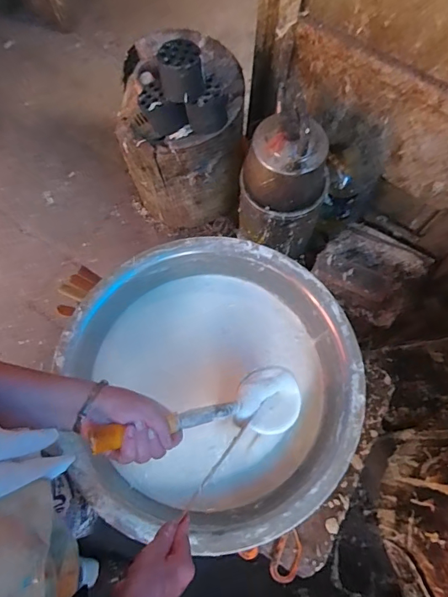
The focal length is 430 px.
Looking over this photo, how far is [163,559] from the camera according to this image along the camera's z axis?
44.9cm

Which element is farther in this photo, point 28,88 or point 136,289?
point 28,88

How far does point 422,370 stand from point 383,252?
47.8cm

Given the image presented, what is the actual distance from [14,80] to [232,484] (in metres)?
1.796

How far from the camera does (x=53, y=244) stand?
4.868 feet

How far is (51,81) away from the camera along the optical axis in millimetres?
1718

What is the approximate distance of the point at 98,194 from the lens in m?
1.553

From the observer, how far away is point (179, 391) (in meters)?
0.781

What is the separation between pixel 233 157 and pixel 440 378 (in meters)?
0.807

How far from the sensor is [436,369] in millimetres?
1054

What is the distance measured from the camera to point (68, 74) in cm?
171.4

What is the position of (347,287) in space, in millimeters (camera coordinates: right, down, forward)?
(383, -35, 1322)

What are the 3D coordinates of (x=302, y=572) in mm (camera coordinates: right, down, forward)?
(138, 486, 753)

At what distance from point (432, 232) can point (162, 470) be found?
44.56 inches

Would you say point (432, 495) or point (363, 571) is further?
point (363, 571)

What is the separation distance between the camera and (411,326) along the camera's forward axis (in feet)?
4.312

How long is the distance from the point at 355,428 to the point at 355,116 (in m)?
0.862

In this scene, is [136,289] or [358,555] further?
[358,555]

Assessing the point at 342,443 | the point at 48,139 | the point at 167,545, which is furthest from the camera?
the point at 48,139

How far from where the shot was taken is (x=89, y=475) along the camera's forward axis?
65.0cm

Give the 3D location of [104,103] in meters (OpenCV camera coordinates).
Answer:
(-0.466, -0.762, 1.662)

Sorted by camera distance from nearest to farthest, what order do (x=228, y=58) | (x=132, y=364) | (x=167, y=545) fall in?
1. (x=167, y=545)
2. (x=132, y=364)
3. (x=228, y=58)

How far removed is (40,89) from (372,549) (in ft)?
6.555
